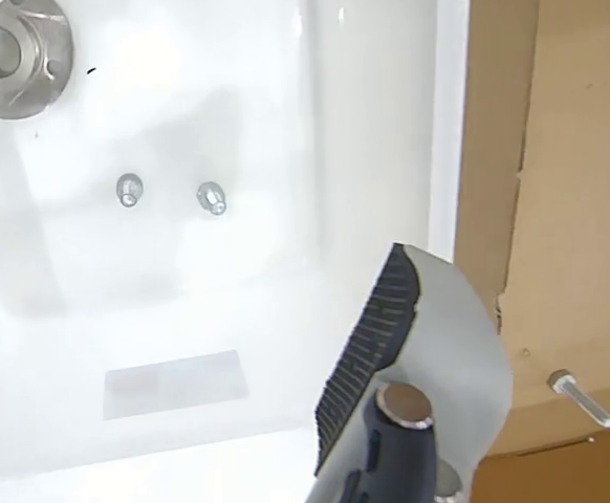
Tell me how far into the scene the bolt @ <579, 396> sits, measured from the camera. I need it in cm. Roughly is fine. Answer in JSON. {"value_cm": 35}
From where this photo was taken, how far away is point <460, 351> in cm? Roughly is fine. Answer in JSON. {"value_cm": 10}
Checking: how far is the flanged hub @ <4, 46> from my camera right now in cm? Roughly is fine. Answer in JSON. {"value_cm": 17}
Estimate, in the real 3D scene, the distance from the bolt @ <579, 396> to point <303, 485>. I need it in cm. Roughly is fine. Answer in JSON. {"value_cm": 18}
